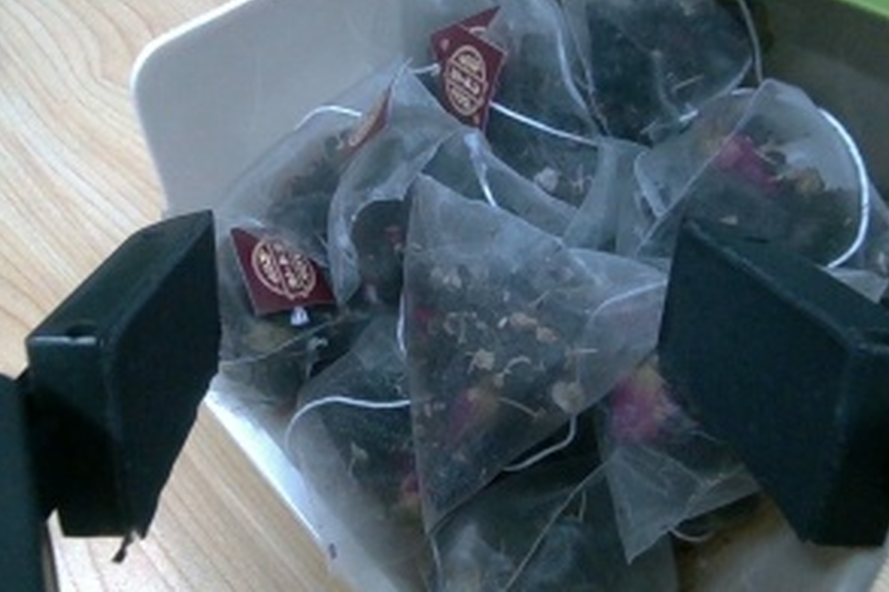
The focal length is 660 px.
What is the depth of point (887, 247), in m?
0.111
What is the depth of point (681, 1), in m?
0.134
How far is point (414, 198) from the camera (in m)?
0.120
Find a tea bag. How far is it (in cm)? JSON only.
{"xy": [529, 314], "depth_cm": 11.3}
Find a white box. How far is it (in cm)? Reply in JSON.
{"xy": [256, 62], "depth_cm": 14.9}
